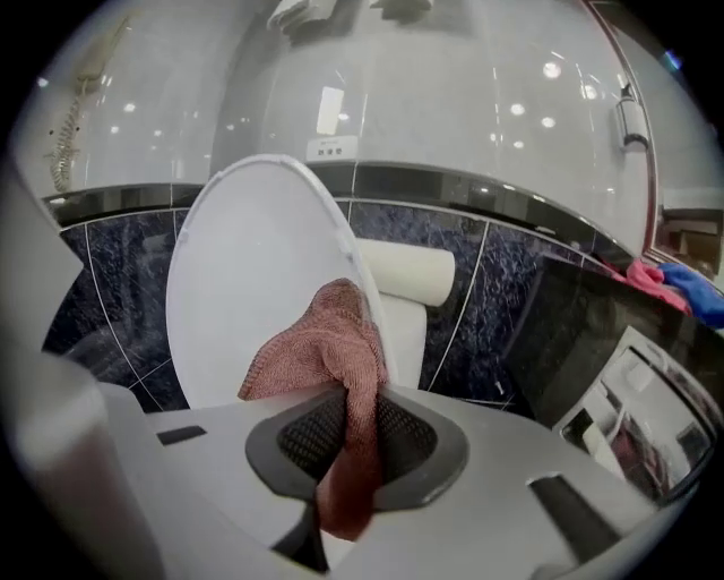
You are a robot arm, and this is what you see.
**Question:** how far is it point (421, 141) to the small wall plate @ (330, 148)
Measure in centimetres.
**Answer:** about 15.4 cm

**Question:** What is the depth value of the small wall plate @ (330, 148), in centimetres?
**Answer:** about 24.6 cm

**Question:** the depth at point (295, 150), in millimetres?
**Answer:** about 260 mm

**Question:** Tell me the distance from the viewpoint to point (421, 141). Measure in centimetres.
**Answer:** about 20.9 cm

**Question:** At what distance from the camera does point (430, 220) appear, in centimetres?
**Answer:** about 25.0 cm

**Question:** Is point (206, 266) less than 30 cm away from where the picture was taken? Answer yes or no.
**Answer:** yes

